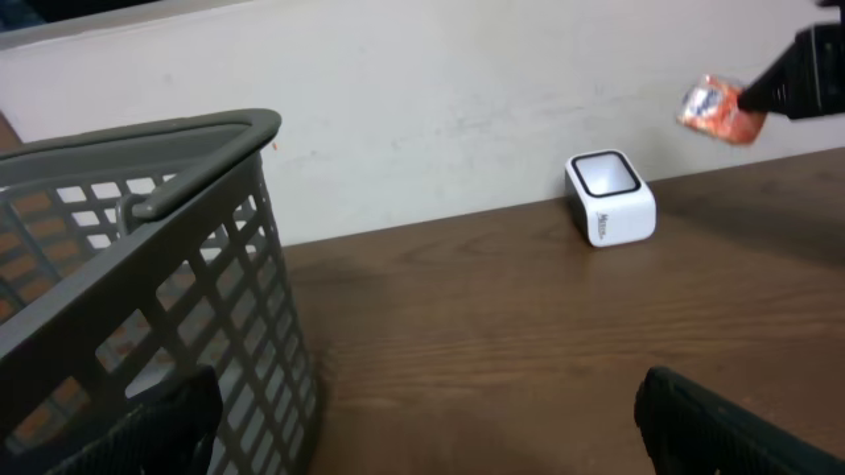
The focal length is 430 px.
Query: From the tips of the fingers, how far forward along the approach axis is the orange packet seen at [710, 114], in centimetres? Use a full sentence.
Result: The remaining forward travel before the fingers are even with the orange packet seen at [710, 114] is 35.2 cm.
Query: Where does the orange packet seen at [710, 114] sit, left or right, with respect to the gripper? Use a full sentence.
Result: To center on the orange packet seen at [710, 114], the arm must translate right.
